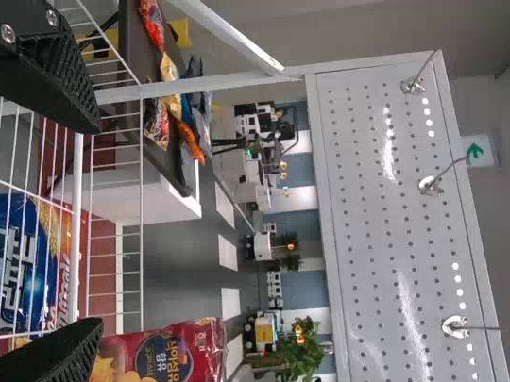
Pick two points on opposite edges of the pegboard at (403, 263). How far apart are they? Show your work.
Real span ≈ 16.5 cm
Opposite edges: (337, 274), (471, 253)
Span in the image = √((471 - 337)² + (274 - 253)²) = 136 px
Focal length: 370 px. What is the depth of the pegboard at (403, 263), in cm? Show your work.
Distance = focal length × real span / span in the image = 370 × 16.5 / 136 = 44.9 cm
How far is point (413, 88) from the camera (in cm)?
50.0
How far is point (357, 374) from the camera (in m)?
0.438
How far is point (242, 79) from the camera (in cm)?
54.3
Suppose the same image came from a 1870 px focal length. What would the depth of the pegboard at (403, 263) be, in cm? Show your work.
Distance = focal length × real span / span in the image = 1870 × 16.5 / 136 = 226.9 cm
